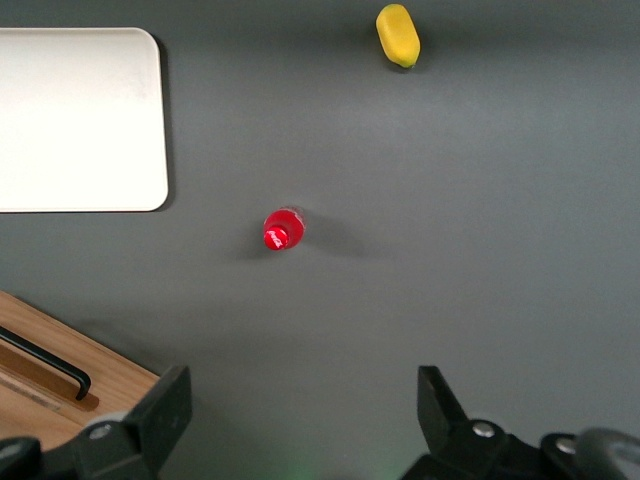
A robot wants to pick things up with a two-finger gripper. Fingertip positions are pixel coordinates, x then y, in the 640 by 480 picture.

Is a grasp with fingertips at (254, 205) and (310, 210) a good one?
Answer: No

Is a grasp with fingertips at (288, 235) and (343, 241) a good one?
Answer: No

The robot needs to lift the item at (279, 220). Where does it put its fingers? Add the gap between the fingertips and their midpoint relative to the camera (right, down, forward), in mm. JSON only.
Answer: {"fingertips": [[253, 228], [308, 233]], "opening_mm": 67, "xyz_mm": [-53, -11, 470]}

